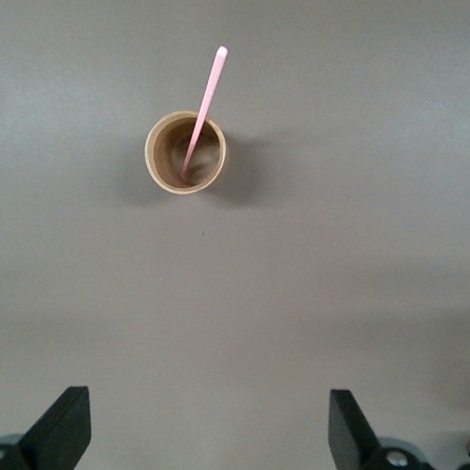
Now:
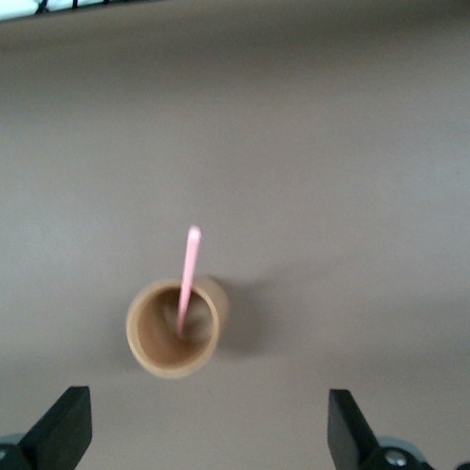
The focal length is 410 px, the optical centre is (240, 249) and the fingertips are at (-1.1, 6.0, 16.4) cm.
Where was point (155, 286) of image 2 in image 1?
[174, 116]
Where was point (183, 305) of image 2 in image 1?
[194, 135]
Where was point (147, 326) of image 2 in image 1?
[159, 155]
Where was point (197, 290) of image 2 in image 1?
[211, 123]
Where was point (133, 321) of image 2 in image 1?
[151, 143]
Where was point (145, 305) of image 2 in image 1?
[162, 134]
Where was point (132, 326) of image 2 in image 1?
[149, 147]
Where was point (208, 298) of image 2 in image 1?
[220, 129]
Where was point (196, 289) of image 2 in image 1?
[211, 122]
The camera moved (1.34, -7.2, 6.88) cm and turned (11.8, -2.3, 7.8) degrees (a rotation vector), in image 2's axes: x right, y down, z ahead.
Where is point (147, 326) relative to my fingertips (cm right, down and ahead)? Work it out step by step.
In image 1: (159, 155)
Lens distortion: small
Without the rotation = (159, 155) rotated by (-11.8, 2.3, -7.8) degrees = (172, 251)
Parallax in y = 251 - 326 = -75 px
Pixels from centre = 251 - 249 = 2 px
Depth = (focal length · move down - pixels from centre · move ahead) / parallax = (410 · (-7.2) - 2 · 6.88) / (-75) = (-2952 - 13.76) / (-75) = -2965.76 / (-75) = 39.5 cm
Right of the camera = (x - centre x) · depth / focal length = (147 - 240) · 39.5 / 410 = -9.0 cm
Down from the camera = (y - centre y) · depth / focal length = (326 - 249) · 39.5 / 410 = 7.4 cm
From the fingertips = (right, down, depth) - fingertips = (-9.0, 7.4, 39.5) - (-1.1, 6.0, 16.4) = (-7.9, 1.4, 23.1) cm
Would closing now pinch that exact spot? no
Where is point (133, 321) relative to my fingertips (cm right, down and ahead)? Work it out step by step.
In image 1: (151, 143)
Lens distortion: small
Without the rotation = (151, 143) rotated by (-11.8, 2.3, -7.8) degrees = (163, 241)
Parallax in y = 241 - 321 = -80 px
Pixels from centre = 241 - 249 = -8 px
Depth = (focal length · move down - pixels from centre · move ahead) / parallax = (410 · (-7.2) - (-8) · 6.88) / (-80) = (-2952 - (-55.04)) / (-80) = -2896.96 / (-80) = 36.2 cm
Right of the camera = (x - centre x) · depth / focal length = (133 - 240) · 36.2 / 410 = -9.4 cm
Down from the camera = (y - centre y) · depth / focal length = (321 - 249) · 36.2 / 410 = 6.4 cm
From the fingertips = (right, down, depth) - fingertips = (-9.4, 6.4, 36.2) - (-1.1, 6.0, 16.4) = (-8.3, 0.4, 19.8) cm
Would closing now pinch that exact spot? no
